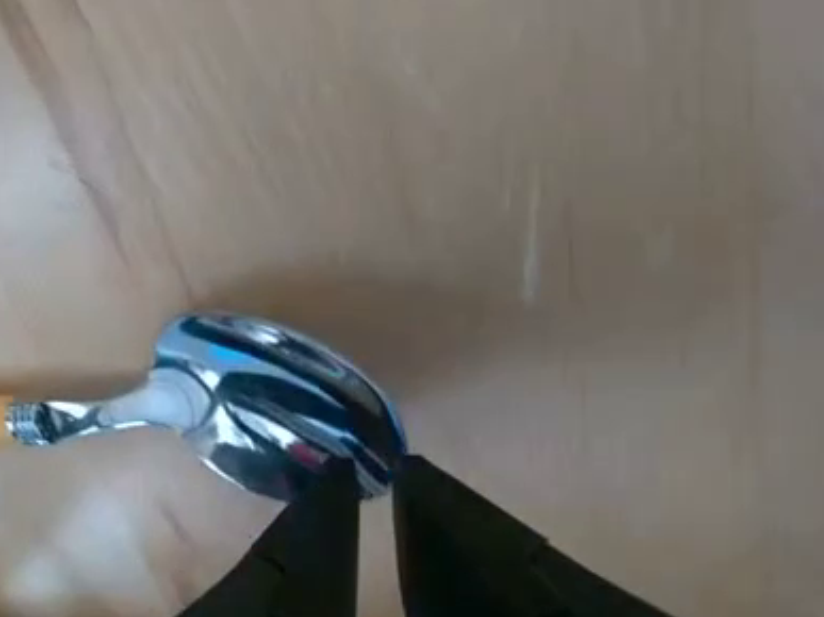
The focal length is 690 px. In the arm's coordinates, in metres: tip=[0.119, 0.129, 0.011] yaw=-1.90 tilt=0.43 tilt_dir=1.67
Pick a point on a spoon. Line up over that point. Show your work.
Spoon: pixel (173, 407)
Where the gripper would land: (426, 408)
Error right in the picture: about -0.046 m
Error up in the picture: about -0.003 m
Picture right, in the arm's axes = (cos(yaw), sin(yaw)) = (cos(-1.90), sin(-1.90)) = (-0.323, -0.946)
Picture up, in the arm's axes = (-sin(yaw), cos(yaw)) = (0.946, -0.323)
Move = error right * picture right + error up * picture up = -0.046 * (-0.323, -0.946) + (-0.003) * (0.946, -0.323) = (0.012, 0.044) m
Target = tip + move = (0.119, 0.129) + (0.012, 0.044) = (0.131, 0.173) m
Distance to move = sqrt(0.012^2 + 0.044^2) = 0.046 m
Lined up already (within 0.02 m)? 0.046 >= 0.02, so no
